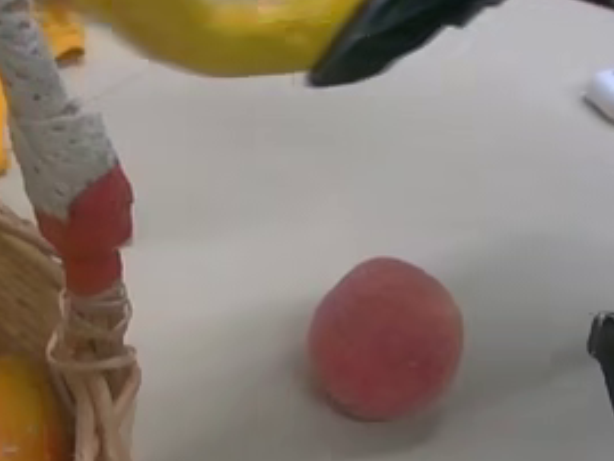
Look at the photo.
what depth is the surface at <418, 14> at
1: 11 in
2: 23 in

1

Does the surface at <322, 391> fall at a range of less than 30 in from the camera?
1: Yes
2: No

1

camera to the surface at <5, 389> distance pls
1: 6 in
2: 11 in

2

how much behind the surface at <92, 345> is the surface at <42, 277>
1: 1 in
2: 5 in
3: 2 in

3

